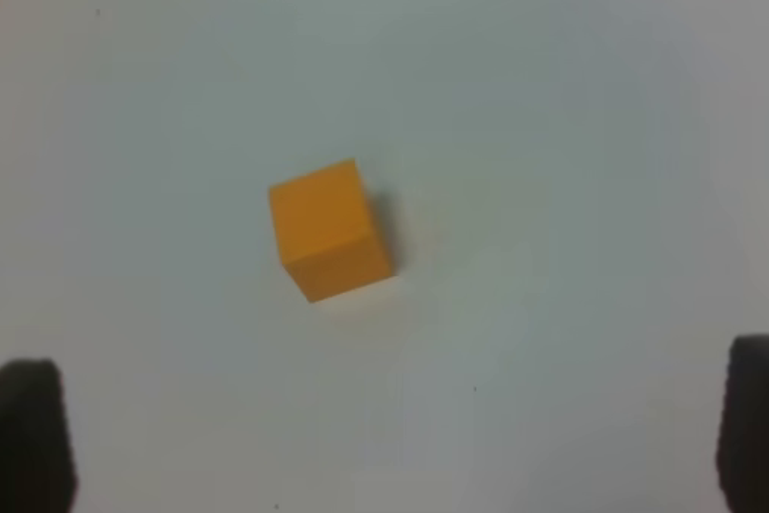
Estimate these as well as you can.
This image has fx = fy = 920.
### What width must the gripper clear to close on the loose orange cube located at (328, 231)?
about 42 mm

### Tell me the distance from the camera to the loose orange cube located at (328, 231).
about 378 mm

